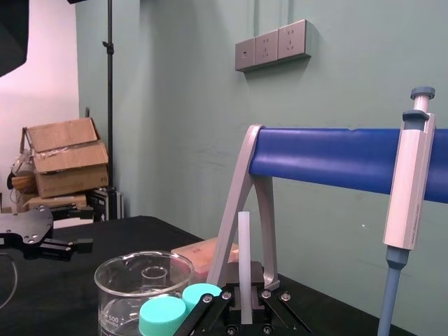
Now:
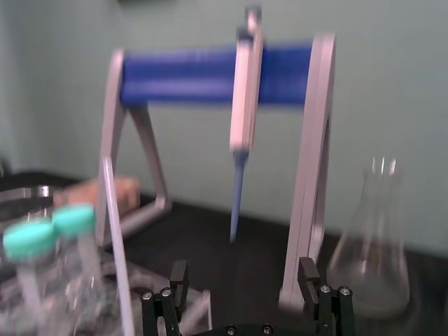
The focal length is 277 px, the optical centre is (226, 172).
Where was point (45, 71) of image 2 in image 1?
[176, 130]
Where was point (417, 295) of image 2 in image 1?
out of view
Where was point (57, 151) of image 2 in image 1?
[170, 198]
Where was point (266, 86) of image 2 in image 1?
[435, 180]
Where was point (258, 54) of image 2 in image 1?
[430, 144]
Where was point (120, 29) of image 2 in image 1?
[246, 100]
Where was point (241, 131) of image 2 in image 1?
[402, 233]
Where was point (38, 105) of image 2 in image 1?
[164, 157]
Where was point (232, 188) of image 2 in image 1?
[339, 272]
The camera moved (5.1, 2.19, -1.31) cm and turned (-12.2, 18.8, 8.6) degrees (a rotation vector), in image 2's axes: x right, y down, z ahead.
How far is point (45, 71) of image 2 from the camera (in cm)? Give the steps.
Same point in image 1: (176, 130)
Lens distortion: small
With the camera's turn undone = (176, 130) rotated by (12.2, -18.8, -8.6) degrees = (53, 74)
Disparity in x = 53 - 45 = 8 px, too small to triangulate
Depth ≈ 107.1 cm
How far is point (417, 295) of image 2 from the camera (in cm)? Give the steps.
Same point in image 1: out of view, so can't triangulate
Depth ≈ 30.3 cm
